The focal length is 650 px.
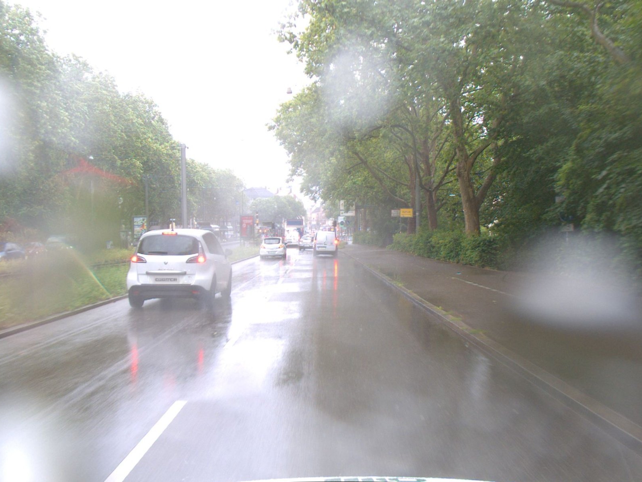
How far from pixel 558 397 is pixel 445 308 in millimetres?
6986

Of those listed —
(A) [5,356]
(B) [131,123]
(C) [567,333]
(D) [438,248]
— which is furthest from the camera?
(B) [131,123]

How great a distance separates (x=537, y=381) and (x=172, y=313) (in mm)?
8184

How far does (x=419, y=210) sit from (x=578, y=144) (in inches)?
1057

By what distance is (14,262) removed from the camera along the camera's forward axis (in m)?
30.5

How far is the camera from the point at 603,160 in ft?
52.9

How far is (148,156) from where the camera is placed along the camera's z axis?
257ft

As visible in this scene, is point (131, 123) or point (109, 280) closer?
point (109, 280)

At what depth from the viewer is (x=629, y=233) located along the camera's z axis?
16.0 metres

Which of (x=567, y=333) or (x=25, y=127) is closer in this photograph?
(x=567, y=333)

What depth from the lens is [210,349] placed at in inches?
529

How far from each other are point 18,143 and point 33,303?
95.8 ft

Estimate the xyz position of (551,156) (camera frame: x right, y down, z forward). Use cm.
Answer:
(750, -263, 2085)

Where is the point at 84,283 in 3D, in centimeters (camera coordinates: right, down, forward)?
(-532, 91, 1475)

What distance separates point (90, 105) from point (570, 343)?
226 ft

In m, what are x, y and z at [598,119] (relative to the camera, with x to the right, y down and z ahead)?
(7.22, -3.02, 16.63)

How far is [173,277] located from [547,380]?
8417 millimetres

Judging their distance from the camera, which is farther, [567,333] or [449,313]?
[449,313]

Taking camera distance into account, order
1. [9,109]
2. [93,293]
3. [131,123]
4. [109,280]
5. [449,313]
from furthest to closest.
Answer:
[131,123] → [9,109] → [109,280] → [93,293] → [449,313]

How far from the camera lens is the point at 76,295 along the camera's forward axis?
45.2 ft

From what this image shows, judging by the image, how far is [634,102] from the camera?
1602 centimetres

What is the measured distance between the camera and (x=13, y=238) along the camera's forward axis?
68008mm

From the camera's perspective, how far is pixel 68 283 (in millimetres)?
14316
